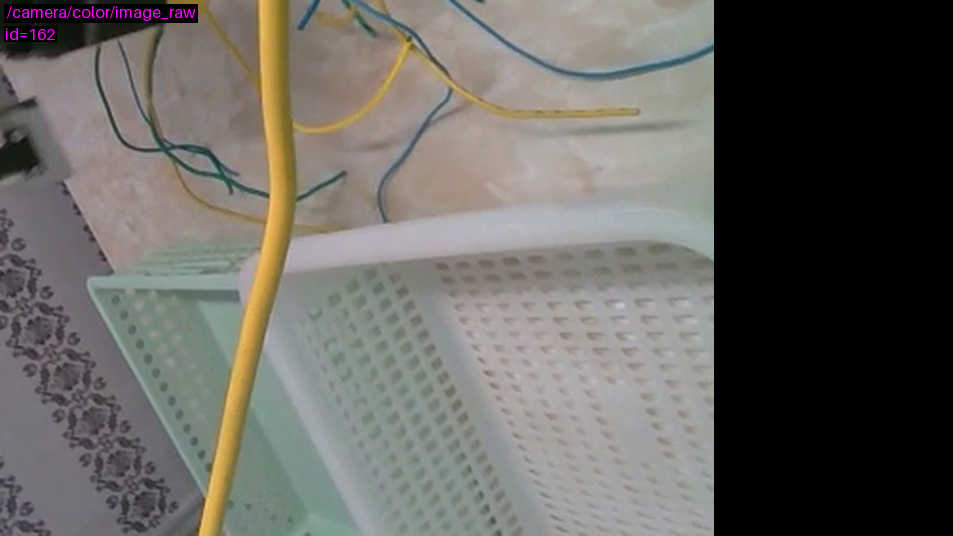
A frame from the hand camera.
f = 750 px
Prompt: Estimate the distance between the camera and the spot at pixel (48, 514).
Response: 76.8 cm

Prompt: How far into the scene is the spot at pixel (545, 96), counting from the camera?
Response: 35.0 cm

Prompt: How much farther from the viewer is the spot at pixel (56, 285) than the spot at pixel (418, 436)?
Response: 30.8 cm

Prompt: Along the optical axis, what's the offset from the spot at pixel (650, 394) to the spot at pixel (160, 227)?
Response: 22.9 cm

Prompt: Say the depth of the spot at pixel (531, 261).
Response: 40.1 cm

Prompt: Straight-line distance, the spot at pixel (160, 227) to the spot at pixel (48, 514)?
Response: 35.6 cm

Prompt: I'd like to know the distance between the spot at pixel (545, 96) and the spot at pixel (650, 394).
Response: 16.6 cm

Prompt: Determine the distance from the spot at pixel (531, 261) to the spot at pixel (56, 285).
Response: 55.5 cm

